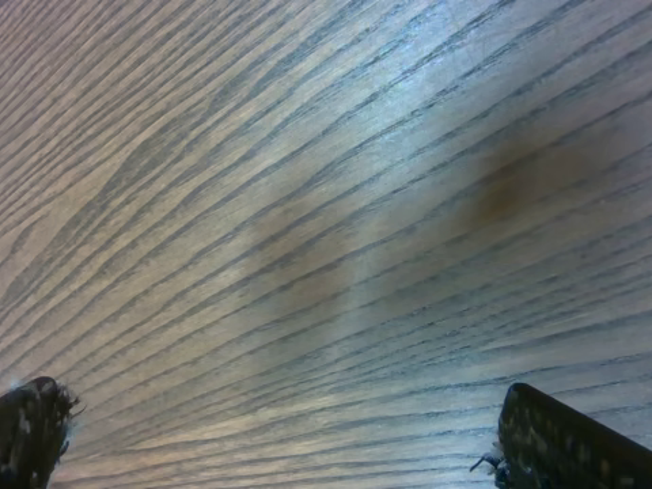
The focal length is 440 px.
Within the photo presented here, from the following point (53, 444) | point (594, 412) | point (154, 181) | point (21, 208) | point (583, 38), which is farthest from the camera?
point (21, 208)

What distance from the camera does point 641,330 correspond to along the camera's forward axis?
0.445ft

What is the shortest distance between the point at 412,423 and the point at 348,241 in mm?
72

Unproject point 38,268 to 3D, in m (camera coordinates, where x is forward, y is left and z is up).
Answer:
(0.201, 0.139, -0.012)

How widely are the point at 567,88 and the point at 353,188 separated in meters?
0.066

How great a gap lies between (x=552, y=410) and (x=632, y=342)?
73 millimetres

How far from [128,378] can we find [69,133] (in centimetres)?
11.4

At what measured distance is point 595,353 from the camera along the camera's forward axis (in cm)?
14.1

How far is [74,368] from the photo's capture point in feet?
0.694

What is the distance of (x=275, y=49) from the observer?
14.4 cm

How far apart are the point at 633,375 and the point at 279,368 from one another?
0.384 ft

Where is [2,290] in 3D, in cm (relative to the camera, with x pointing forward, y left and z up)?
(21.3, 16.7, -2.4)

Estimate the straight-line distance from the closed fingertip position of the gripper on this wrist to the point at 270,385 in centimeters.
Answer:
8.8

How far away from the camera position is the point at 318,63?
14.1 centimetres

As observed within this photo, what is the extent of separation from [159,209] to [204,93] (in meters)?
0.050

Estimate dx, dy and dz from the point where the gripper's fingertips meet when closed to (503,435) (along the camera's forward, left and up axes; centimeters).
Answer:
(0.5, -4.7, -0.7)

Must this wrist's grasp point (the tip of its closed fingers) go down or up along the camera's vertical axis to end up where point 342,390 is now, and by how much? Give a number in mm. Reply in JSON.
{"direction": "down", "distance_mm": 21}

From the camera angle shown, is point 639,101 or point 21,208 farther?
point 21,208

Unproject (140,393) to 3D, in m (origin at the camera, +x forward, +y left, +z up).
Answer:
(0.202, 0.088, -0.070)

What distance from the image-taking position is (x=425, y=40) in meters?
0.131

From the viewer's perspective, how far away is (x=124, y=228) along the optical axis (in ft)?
0.592

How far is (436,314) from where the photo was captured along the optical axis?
15.2 cm

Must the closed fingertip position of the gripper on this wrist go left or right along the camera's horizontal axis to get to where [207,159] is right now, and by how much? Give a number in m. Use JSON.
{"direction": "left", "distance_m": 0.036}

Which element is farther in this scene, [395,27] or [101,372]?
[101,372]

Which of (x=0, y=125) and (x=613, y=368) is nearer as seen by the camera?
(x=613, y=368)

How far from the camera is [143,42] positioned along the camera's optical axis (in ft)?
0.514

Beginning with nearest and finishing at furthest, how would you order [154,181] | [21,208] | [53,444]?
[53,444], [154,181], [21,208]
